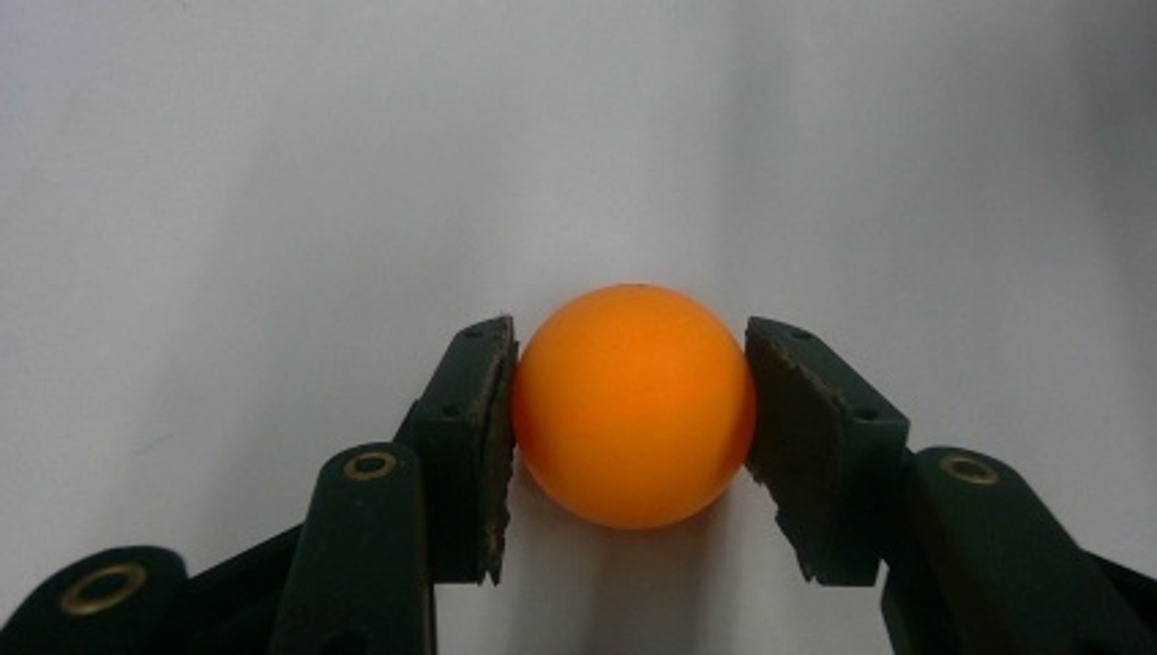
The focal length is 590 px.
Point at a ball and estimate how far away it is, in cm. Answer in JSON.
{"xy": [634, 405], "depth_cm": 7.3}
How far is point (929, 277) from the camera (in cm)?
13.1
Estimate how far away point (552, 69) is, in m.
0.152
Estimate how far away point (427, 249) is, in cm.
13.4
